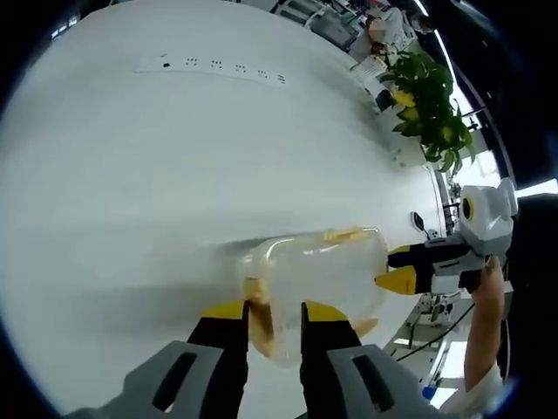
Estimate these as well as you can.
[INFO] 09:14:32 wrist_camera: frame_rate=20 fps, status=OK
Question: Say the depth of point (173, 165).
Answer: Approx. 162 mm

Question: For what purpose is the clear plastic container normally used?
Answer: Holding or storing items, such as food.

Question: Given point (141, 138) and the container near (319, 278), return the one closer to the camera.
Answer: Point (141, 138)

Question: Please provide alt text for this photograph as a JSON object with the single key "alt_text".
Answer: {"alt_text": "Wrist-camera view of two yellow-tipped grippers at a clear plastic container on a white table, with a person's arm at the right."}

Question: Figure out whether point (170, 89) or point (391, 133) is nearer the camera.
Answer: Point (170, 89)

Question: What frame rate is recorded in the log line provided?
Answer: 20 fps

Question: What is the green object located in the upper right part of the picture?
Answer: It is a leafy plant.

